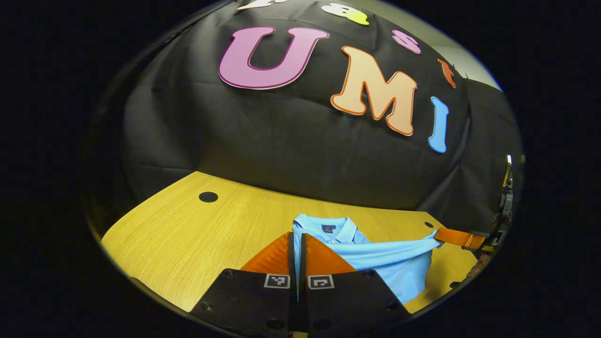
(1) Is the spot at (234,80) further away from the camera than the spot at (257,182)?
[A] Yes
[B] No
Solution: B
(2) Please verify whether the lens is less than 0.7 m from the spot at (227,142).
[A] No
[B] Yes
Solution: B
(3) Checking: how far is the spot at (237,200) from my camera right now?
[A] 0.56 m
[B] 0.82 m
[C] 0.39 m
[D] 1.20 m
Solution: C
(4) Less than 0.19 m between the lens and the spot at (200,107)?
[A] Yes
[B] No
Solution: B
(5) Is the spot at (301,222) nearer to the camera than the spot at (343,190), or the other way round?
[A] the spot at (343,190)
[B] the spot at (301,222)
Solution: B
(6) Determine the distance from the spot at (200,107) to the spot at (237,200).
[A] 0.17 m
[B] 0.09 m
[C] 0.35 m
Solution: C
